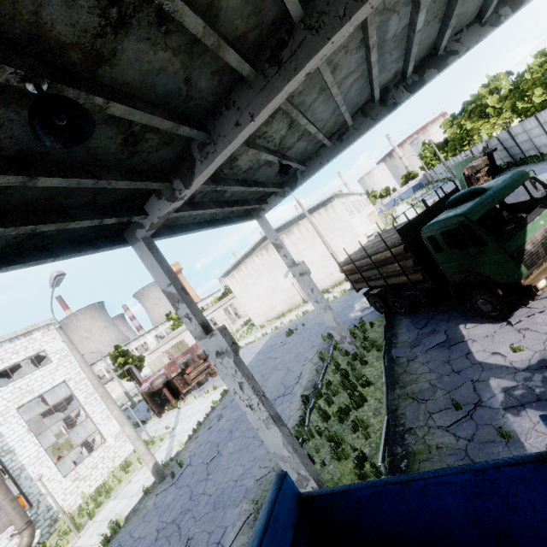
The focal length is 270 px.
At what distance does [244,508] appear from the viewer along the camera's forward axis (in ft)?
26.0

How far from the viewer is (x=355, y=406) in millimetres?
8805

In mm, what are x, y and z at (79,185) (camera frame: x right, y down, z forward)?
(-2812, -1267, 3955)

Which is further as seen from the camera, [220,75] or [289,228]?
[289,228]

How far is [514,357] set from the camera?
6.96 m

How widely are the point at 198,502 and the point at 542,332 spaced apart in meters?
11.8

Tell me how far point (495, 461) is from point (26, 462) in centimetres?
2283

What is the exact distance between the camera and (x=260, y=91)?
14.8ft

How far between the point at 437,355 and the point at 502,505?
7515 mm

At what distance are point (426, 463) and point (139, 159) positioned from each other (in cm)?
835

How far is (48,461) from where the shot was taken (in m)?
16.4

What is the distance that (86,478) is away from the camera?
56.7 ft

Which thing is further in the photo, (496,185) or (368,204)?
(368,204)

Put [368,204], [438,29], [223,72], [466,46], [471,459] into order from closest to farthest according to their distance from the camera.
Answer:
[223,72]
[471,459]
[438,29]
[466,46]
[368,204]

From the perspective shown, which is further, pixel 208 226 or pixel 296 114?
pixel 208 226

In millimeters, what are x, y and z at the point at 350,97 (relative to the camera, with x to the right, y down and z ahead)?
(2455, -5601, 8680)

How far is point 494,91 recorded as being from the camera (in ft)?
120

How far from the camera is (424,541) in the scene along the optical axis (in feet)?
8.64

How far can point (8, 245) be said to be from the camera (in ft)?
14.6

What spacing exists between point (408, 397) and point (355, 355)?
3.84 meters

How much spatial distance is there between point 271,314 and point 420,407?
26.1 metres

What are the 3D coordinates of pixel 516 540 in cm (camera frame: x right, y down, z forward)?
(204, 224, 230)

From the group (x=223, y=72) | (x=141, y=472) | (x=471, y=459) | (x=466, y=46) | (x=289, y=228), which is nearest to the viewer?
(x=223, y=72)
